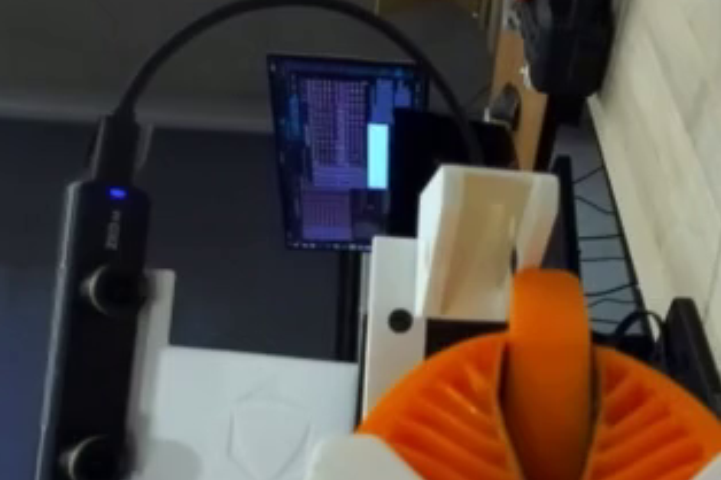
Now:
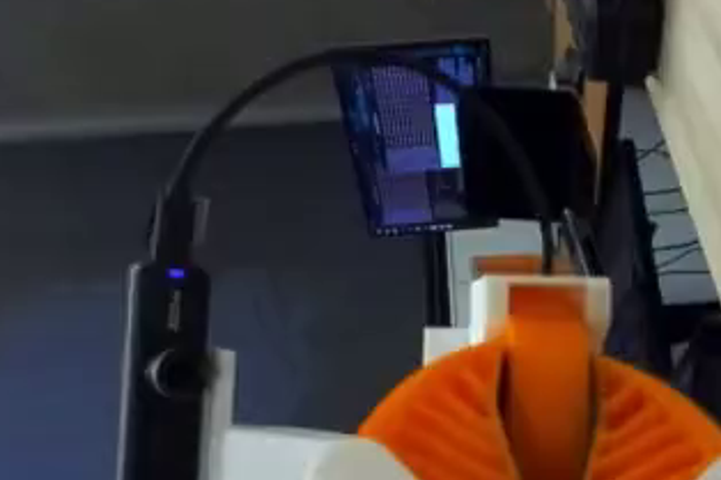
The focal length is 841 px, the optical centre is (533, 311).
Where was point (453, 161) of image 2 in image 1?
[380, 183]
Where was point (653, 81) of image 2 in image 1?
[595, 100]
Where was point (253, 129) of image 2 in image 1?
[181, 132]
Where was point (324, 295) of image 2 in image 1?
[231, 304]
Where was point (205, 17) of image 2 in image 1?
[140, 11]
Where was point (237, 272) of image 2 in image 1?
hidden
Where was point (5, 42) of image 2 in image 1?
out of view
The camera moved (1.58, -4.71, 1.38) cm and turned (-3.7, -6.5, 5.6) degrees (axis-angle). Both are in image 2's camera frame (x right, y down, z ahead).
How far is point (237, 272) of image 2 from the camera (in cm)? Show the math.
Same point in image 1: hidden, so can't triangulate
Depth by eye ≈ 212.0 cm
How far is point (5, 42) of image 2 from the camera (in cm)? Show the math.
Same point in image 1: out of view, so can't triangulate
Depth by eye ≈ 205.7 cm
